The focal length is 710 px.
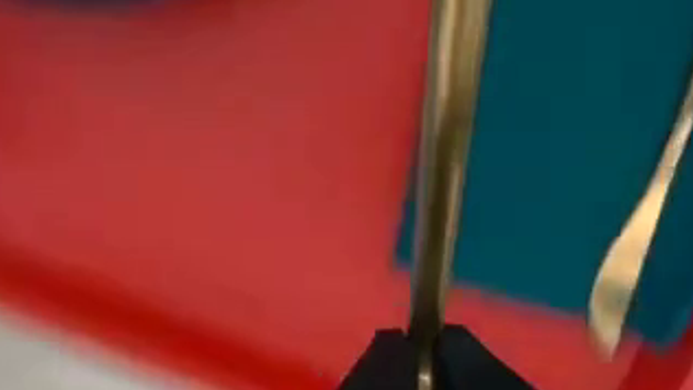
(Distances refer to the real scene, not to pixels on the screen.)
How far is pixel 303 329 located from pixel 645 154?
0.501 feet

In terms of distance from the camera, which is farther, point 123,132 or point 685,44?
point 123,132

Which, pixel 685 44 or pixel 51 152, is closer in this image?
pixel 685 44

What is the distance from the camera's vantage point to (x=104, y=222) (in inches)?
12.27

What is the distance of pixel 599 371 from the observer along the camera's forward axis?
0.922ft

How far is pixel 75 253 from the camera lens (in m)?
0.316

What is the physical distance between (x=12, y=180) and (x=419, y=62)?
0.612ft

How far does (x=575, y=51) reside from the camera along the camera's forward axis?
0.860 feet

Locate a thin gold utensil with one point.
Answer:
(450, 115)

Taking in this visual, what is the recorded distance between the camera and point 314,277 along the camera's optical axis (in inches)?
11.74

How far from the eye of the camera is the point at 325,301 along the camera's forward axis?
0.299 metres

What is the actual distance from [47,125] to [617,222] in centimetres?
23.9

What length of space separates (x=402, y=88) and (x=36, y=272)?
184mm

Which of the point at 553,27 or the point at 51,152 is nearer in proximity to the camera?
the point at 553,27

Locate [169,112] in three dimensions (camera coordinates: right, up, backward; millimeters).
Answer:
(-74, 34, -300)

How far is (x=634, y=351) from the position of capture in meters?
0.276

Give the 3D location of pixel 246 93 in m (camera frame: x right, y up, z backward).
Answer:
(-0.041, 0.041, -0.292)

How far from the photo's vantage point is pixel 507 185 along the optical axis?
0.273 m
